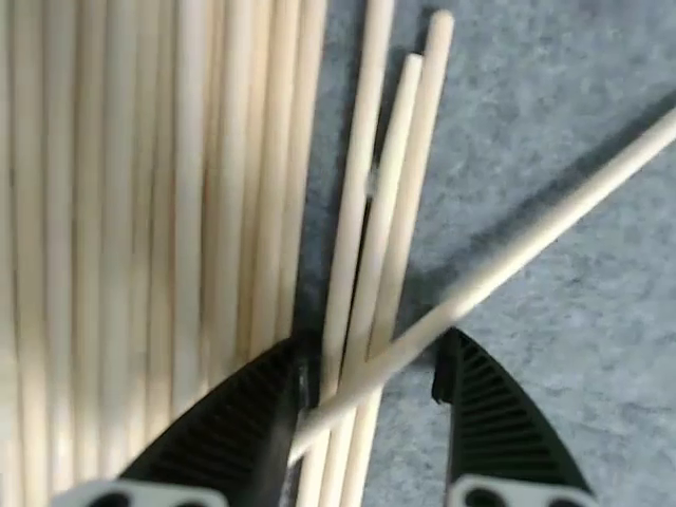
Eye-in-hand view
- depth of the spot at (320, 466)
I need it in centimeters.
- 12.3 centimeters
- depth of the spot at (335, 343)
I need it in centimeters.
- 11.9 centimeters
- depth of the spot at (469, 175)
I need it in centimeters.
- 11.6 centimeters
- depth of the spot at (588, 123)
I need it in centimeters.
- 11.6 centimeters
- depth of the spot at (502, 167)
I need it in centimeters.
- 11.6 centimeters
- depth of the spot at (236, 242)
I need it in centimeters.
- 11.2 centimeters
